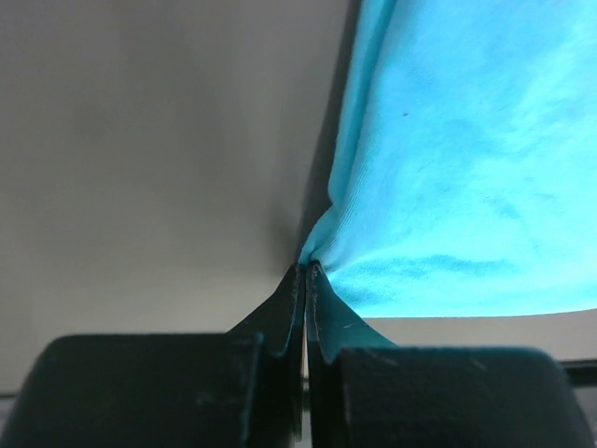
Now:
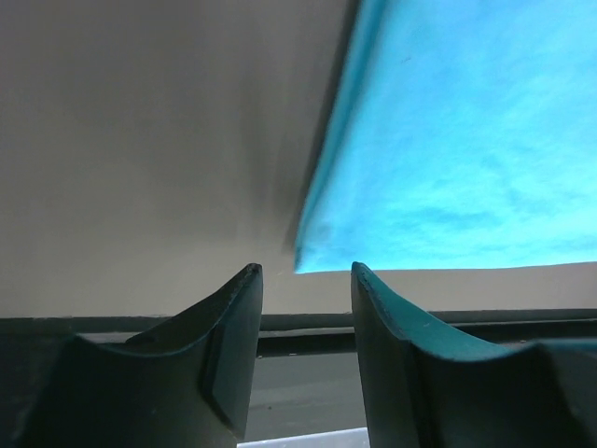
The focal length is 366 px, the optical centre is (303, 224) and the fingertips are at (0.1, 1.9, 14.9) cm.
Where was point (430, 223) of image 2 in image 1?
[442, 271]
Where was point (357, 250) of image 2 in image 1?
[361, 296]
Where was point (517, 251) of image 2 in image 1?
[535, 299]
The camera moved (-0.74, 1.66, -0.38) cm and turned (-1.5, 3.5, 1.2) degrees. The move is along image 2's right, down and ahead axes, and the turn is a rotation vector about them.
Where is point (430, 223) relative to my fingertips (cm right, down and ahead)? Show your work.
In image 1: (442, 271)
Lens distortion: small
With the camera's turn undone = (442, 271) rotated by (1.5, -3.5, -1.2) degrees = (417, 258)
Parallax in y = 258 - 223 = 35 px
Pixels from centre = 258 - 224 = 34 px
Depth = (focal length · move down - pixels from centre · move ahead) / parallax = (366 · 1.66 - 34 · (-0.38)) / 35 = (607.56 - (-12.92)) / 35 = 620.48 / 35 = 17.7 cm
Right of the camera = (x - centre x) · depth / focal length = (430 - 303) · 17.7 / 366 = 6.1 cm
Down from the camera = (y - centre y) · depth / focal length = (223 - 224) · 17.7 / 366 = 0.0 cm
Offset = (right, down, depth) - fingertips = (6.1, 0.0, 17.7) - (0.1, 1.9, 14.9) = (6.0, -1.9, 2.8) cm
Between the fingers? no
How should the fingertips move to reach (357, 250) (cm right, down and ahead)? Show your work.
In image 1: (361, 296)
Lens distortion: small
With the camera's turn undone = (361, 296) rotated by (1.5, -3.5, -1.2) degrees = (339, 285)
Parallax in y = 285 - 250 = 35 px
Pixels from centre = 285 - 224 = 61 px
Depth = (focal length · move down - pixels from centre · move ahead) / parallax = (366 · 1.66 - 61 · (-0.38)) / 35 = (607.56 - (-23.18)) / 35 = 630.74 / 35 = 18.0 cm
Right of the camera = (x - centre x) · depth / focal length = (357 - 303) · 18.0 / 366 = 2.7 cm
Down from the camera = (y - centre y) · depth / focal length = (250 - 224) · 18.0 / 366 = 1.3 cm
Offset = (right, down, depth) - fingertips = (2.7, 1.3, 18.0) - (0.1, 1.9, 14.9) = (2.6, -0.6, 3.1) cm
Between the fingers? no
